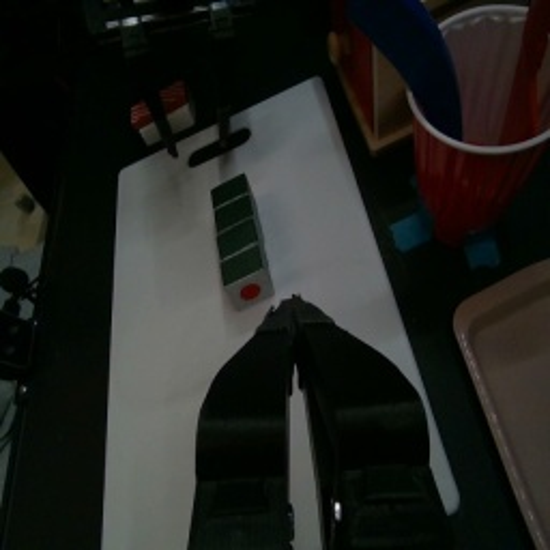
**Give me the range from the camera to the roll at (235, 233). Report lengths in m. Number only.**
0.289

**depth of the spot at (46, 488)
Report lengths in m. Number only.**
0.286

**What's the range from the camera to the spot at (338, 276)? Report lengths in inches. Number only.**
11.4

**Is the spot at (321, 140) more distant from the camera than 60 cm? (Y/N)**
N

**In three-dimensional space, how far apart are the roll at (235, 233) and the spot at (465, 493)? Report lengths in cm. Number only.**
21.4

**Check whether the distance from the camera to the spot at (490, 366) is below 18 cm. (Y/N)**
N

